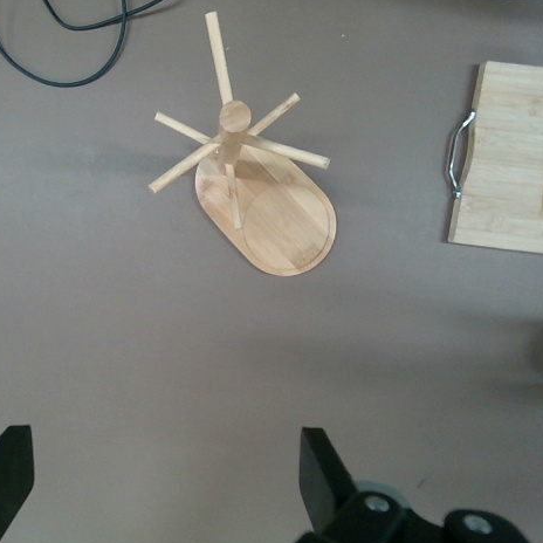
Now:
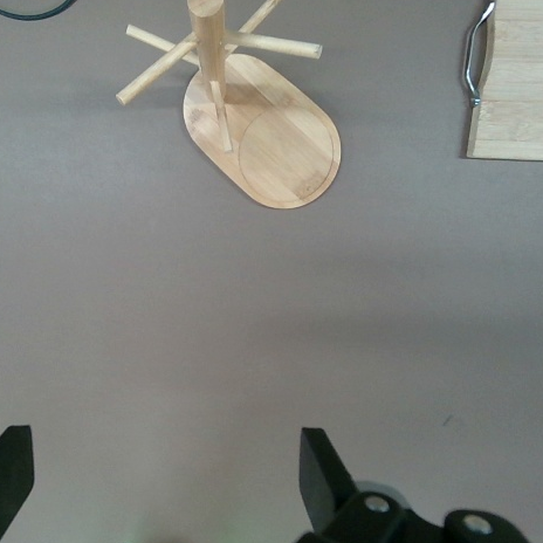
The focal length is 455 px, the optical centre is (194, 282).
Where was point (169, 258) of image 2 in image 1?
[170, 312]
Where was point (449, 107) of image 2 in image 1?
[434, 196]
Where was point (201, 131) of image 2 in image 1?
[210, 200]
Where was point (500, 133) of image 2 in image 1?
[477, 224]
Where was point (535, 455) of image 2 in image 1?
hidden
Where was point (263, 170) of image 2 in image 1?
[265, 239]
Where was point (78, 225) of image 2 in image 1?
[88, 275]
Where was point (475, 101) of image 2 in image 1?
[457, 194]
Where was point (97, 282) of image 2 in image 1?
[100, 330]
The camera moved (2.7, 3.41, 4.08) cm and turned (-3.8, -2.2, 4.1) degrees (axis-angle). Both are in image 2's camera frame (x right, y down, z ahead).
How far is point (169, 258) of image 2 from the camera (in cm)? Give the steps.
Match in image 1: (170, 312)
Lens distortion: small
Without the rotation = (170, 312) rotated by (3.8, 2.2, -4.1) degrees = (189, 283)
Shift in y = 283 - 258 = 25 px
Pixels from centre = 283 - 282 = 1 px
Depth = (focal length · move down - pixels from centre · move ahead) / shift = (455 · 3.41 - 1 · 4.08) / 25 = (1551.55 - 4.08) / 25 = 1547.47 / 25 = 61.9 cm
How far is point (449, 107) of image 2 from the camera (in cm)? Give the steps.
Match in image 1: (434, 196)
Lens distortion: small
Without the rotation = (434, 196) rotated by (3.8, 2.2, -4.1) degrees = (453, 144)
Shift in y = 144 - 107 = 37 px
Pixels from centre = 144 - 282 = -138 px
Depth = (focal length · move down - pixels from centre · move ahead) / shift = (455 · 3.41 - (-138) · 4.08) / 37 = (1551.55 - (-563.04)) / 37 = 2114.59 / 37 = 57.2 cm
